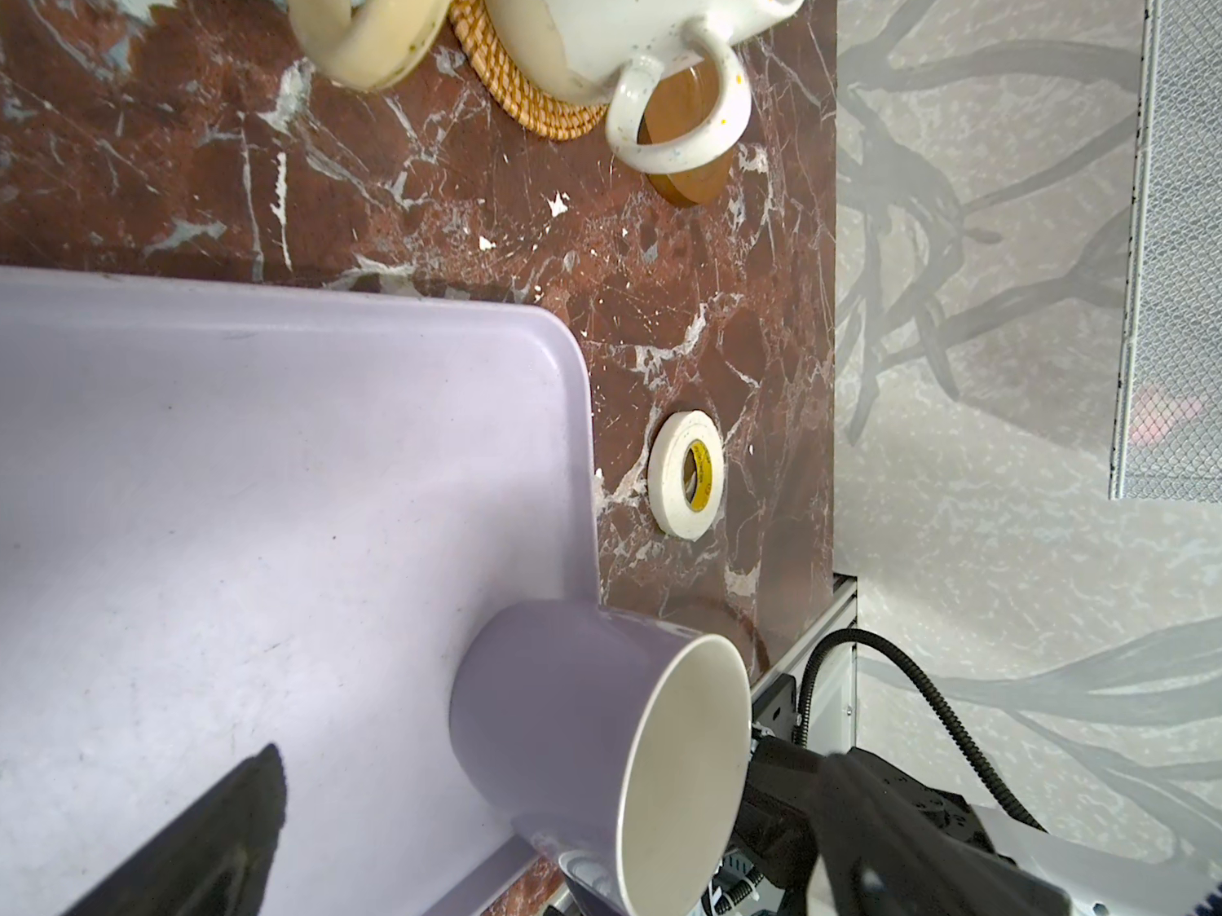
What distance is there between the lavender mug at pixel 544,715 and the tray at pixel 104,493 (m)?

0.137

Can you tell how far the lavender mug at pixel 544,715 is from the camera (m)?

0.181

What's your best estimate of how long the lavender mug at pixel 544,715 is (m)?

0.112

